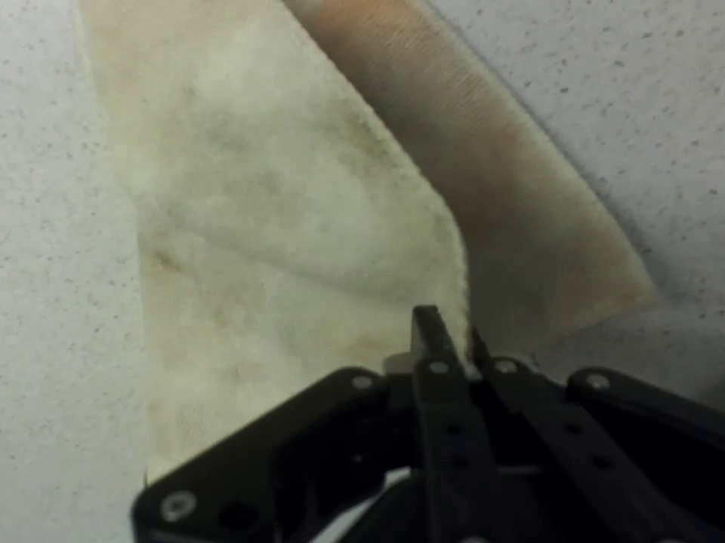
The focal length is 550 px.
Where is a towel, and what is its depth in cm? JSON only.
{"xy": [353, 187], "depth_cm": 20.8}
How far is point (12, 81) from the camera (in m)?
0.233
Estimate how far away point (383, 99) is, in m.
0.208
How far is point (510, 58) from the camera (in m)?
0.198
